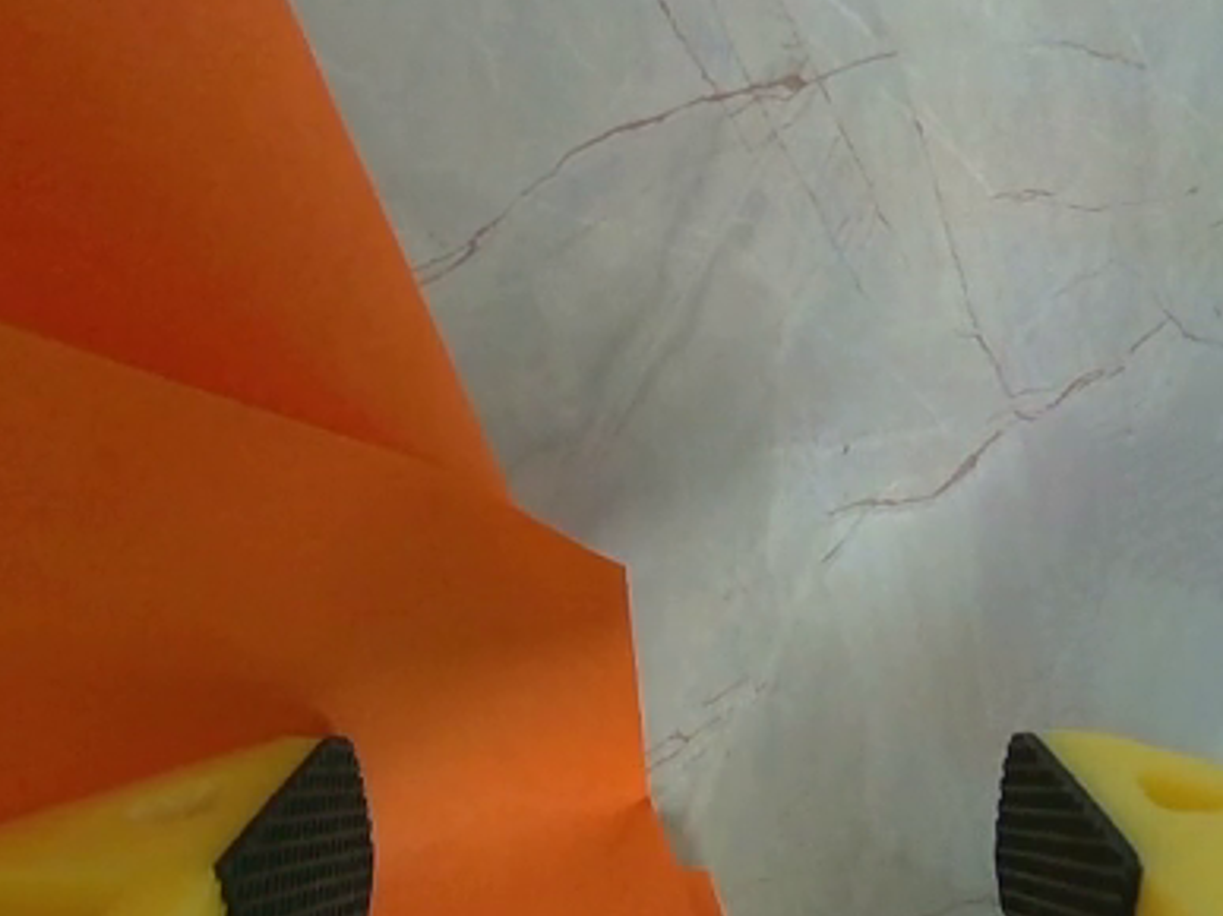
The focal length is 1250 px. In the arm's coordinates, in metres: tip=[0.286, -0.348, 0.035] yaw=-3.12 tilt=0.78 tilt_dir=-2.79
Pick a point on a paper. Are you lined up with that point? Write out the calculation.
Paper: at (83, 481)
Spot straight below the gripper: (556, 722)
Gap right in the image ≈ -0.033 m
Gap up in the image ≈ 0.029 m
Image right, in the arm's axes = (cos(yaw), sin(yaw)) = (cos(-3.12), sin(-3.12)) = (-1.000, -0.022)
Image up, in the arm's axes = (-sin(yaw), cos(yaw)) = (0.022, -1.000)
Move = gap right × image right + gap up × image up = -0.033 × (-1.000, -0.022) + 0.029 × (0.022, -1.000) = (0.034, -0.028) m
New position = tip + move = (0.286, -0.348) + (0.034, -0.028) = (0.320, -0.376) m
Distance to move = √(0.034² + (-0.028)²) = 0.044 m
Lined up (within 0.02 m)? 0.044 ≥ 0.02, so no
